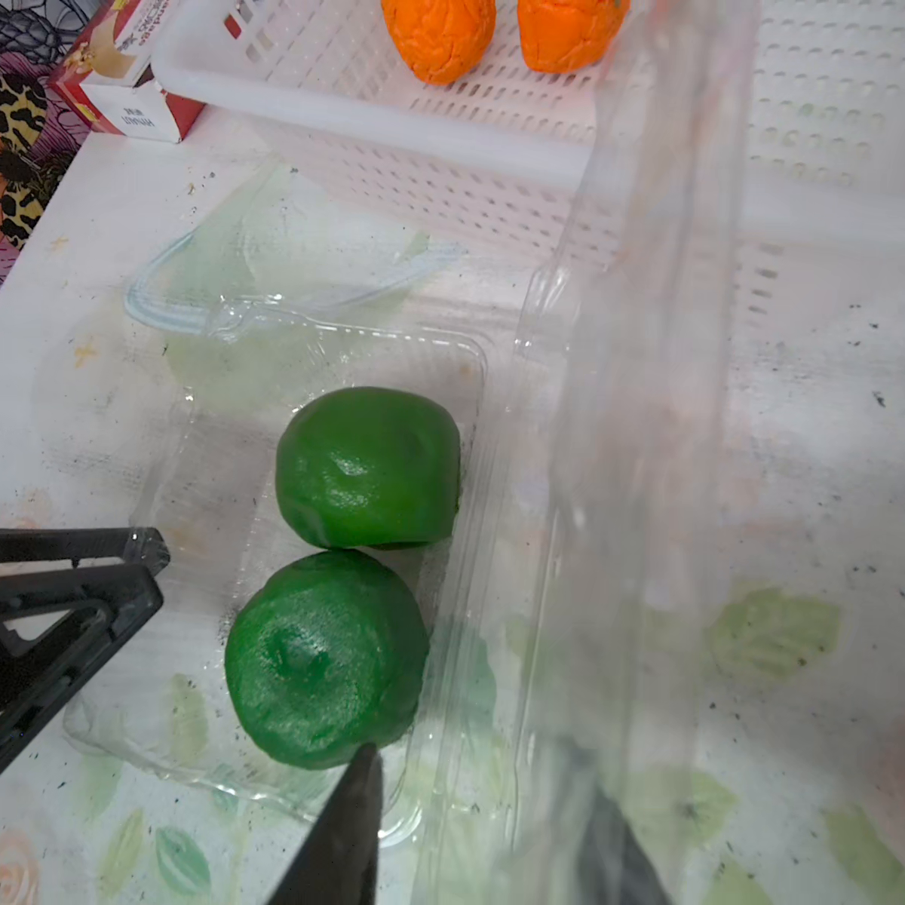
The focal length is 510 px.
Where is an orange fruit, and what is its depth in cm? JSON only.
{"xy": [443, 32], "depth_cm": 27.8}
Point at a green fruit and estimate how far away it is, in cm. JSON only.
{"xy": [327, 645], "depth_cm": 18.4}
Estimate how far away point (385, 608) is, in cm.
19.2
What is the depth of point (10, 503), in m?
0.34
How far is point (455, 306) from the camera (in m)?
0.27
